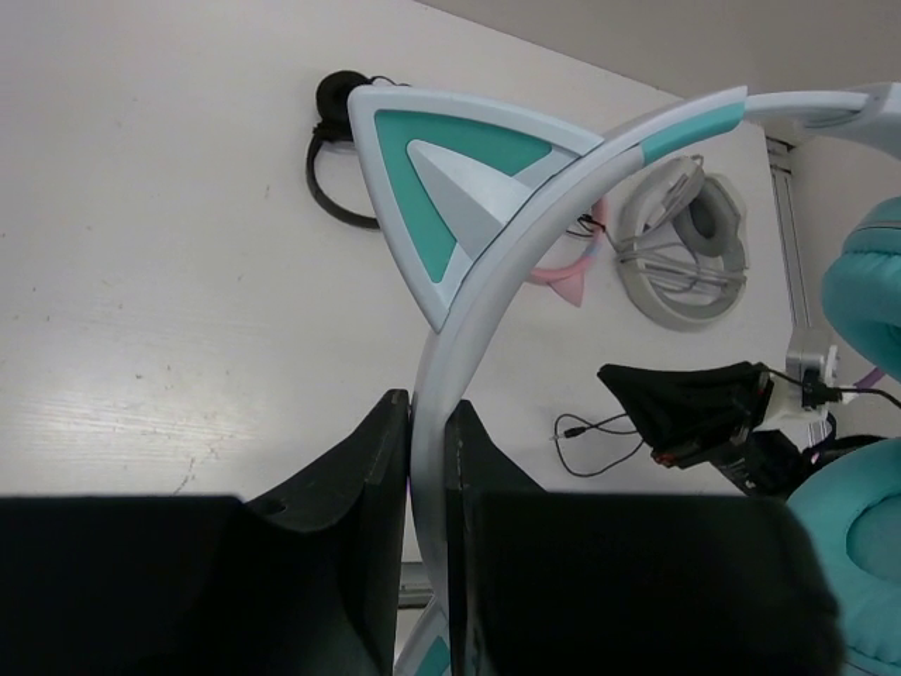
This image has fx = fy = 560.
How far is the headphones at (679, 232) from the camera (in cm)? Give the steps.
True span: about 22.4 cm
Edge pixels: (677, 158), (682, 330)
Apparent span = sqrt((682 - 677)^2 + (330 - 158)^2) = 172 px
Depth = focal length * true span / apparent span = 560 * 22.4 / 172 = 72.9 cm
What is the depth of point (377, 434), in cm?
11.1
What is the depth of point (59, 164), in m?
0.517
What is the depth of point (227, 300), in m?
0.547
